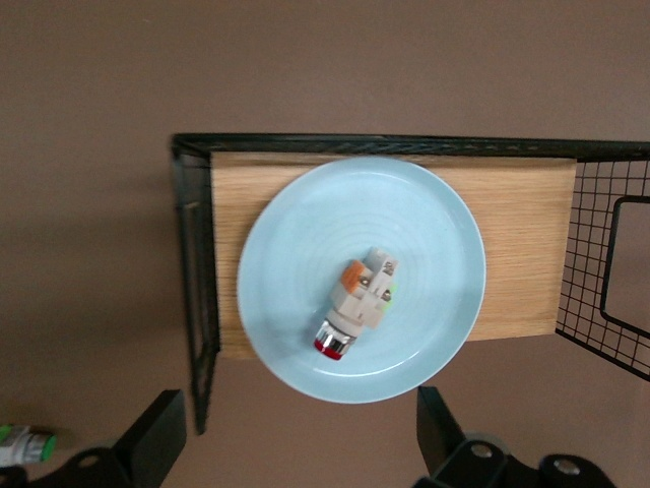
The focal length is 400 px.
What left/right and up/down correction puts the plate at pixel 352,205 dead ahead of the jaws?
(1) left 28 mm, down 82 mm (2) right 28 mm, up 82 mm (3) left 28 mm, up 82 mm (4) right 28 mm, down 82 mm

2

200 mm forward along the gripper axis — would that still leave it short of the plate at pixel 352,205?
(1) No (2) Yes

1

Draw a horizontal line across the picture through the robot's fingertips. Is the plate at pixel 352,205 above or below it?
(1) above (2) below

1

